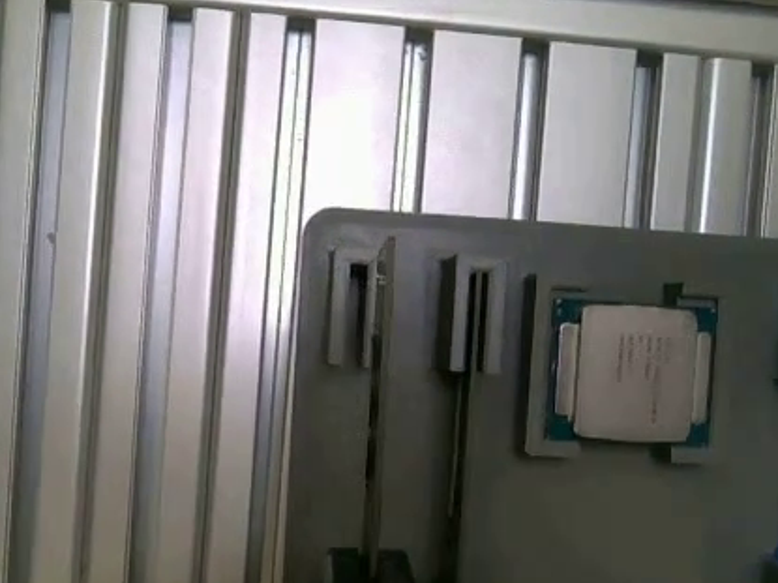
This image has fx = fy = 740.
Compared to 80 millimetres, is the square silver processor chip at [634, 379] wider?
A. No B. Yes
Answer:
A
